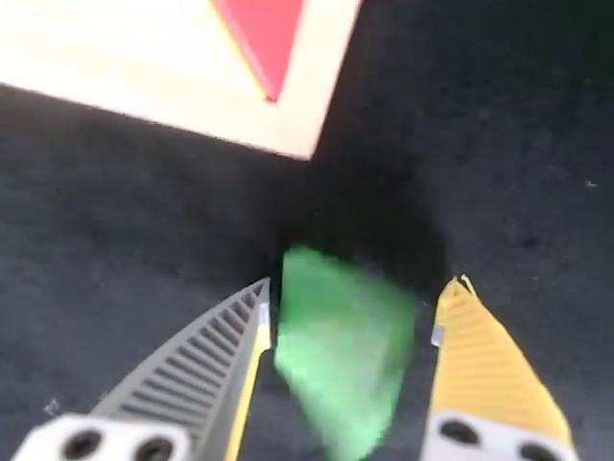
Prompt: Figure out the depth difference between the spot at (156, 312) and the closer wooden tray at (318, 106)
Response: About 24 mm

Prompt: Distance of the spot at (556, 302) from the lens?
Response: About 132 mm

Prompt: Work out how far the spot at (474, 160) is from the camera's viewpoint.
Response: About 112 mm

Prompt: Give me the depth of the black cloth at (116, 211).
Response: About 110 mm

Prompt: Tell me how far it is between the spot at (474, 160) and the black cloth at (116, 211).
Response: About 92 mm

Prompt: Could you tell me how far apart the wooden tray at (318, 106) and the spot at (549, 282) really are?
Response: About 87 mm

